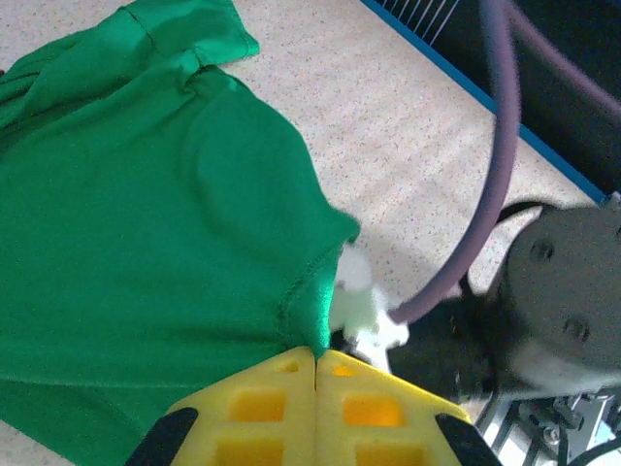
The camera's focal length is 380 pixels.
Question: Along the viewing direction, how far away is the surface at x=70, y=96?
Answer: Depth: 32.8 centimetres.

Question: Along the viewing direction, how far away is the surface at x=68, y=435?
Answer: Depth: 23.6 centimetres.

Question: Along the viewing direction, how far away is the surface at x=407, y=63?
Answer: Depth: 57.3 centimetres.

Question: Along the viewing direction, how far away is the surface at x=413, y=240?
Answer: Depth: 41.1 centimetres.

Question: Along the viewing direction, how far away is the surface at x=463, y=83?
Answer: Depth: 59.8 centimetres.

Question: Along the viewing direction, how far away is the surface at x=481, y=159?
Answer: Depth: 51.1 centimetres.

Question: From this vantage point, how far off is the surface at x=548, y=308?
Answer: Maybe 12.5 centimetres.

